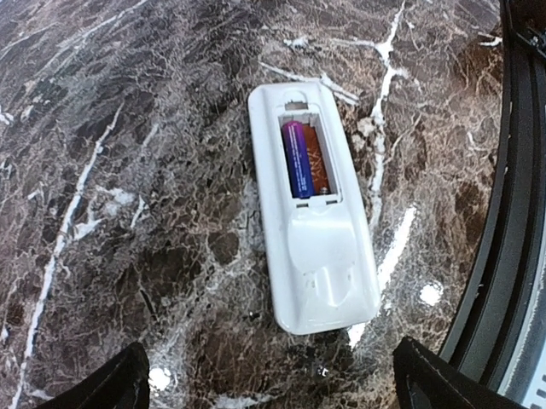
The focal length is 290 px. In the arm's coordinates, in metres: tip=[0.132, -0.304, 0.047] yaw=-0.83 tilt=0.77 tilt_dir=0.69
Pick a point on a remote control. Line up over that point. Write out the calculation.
Remote control: at (311, 204)
Going straight down, the gripper lands at: (269, 347)
Error right in the picture ≈ 0.018 m
Error up in the picture ≈ 0.063 m
Picture right, in the arm's axes = (cos(yaw), sin(yaw)) = (cos(-0.83), sin(-0.83)) = (0.675, -0.738)
Picture up, in the arm's axes = (-sin(yaw), cos(yaw)) = (0.738, 0.675)
Move = error right * picture right + error up * picture up = 0.018 * (0.675, -0.738) + 0.063 * (0.738, 0.675) = (0.059, 0.029) m
Goal = tip + move = (0.132, -0.304) + (0.059, 0.029) = (0.191, -0.275) m
Length of the move = sqrt(0.059^2 + 0.029^2) = 0.066 m
Lined up before moving (within 0.02 m)? 0.066 >= 0.02, so no
